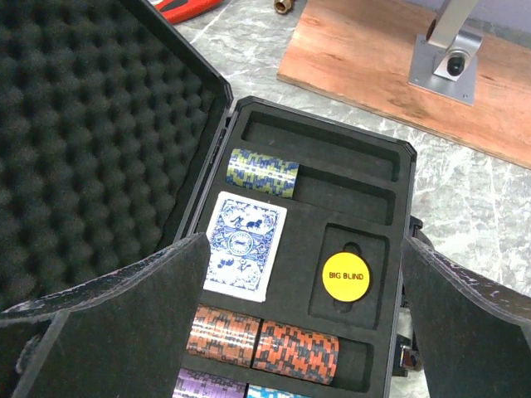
For the log: distance between the blue-backed card deck at pixel (247, 221) and the yellow disc at pixel (344, 273)?
[a] 2 cm
[b] 5 cm
[c] 11 cm
c
The yellow disc at pixel (344, 273) less wide than 8 cm?
[a] Yes
[b] No
a
Where along the depth axis is the blue-backed card deck at pixel (247, 221), counting from the camera?
[a] 33 cm
[b] 23 cm
a
